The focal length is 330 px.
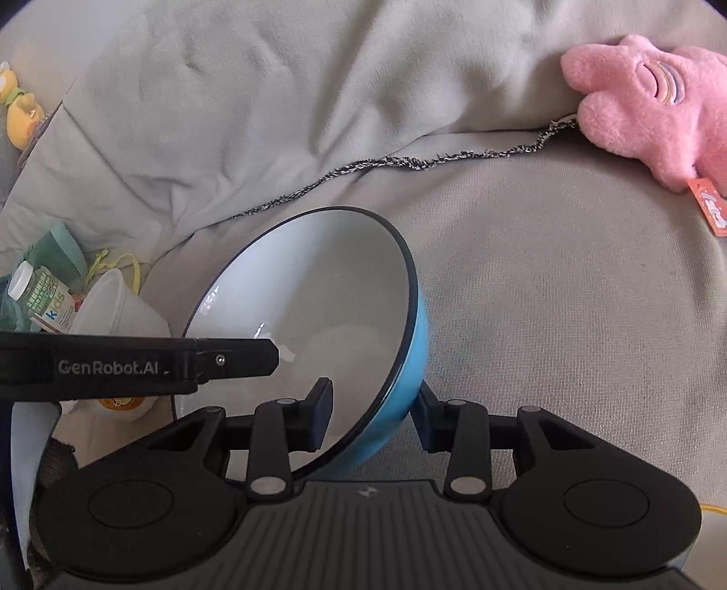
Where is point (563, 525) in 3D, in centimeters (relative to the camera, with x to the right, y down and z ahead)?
(3.2, 3.6, 4.1)

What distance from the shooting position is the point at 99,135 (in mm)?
298

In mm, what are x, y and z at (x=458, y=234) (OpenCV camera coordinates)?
(60, -49, 220)

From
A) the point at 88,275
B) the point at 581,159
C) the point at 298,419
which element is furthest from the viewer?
the point at 88,275

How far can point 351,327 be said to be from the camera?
0.516 feet

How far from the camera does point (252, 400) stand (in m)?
0.17

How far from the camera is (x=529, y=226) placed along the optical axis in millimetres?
202

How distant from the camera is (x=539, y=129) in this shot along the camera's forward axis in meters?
0.24

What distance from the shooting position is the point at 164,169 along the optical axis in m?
0.35

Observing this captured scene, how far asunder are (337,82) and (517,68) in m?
0.15

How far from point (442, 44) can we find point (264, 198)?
0.23m

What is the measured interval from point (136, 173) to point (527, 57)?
0.47 meters

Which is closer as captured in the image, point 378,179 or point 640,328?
point 640,328

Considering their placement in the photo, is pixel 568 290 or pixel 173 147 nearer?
pixel 568 290

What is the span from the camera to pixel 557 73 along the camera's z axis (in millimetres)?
200

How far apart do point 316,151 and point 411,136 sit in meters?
0.09

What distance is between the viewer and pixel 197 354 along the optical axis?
0.12 meters

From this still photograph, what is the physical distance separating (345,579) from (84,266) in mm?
698

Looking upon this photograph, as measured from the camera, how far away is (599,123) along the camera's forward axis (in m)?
0.18

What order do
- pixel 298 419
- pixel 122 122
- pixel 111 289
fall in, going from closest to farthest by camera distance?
pixel 298 419 < pixel 111 289 < pixel 122 122

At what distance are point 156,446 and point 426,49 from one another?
293 millimetres

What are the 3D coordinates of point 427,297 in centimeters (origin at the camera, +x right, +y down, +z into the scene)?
(3.6, -0.6, 20.4)

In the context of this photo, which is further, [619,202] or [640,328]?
[619,202]
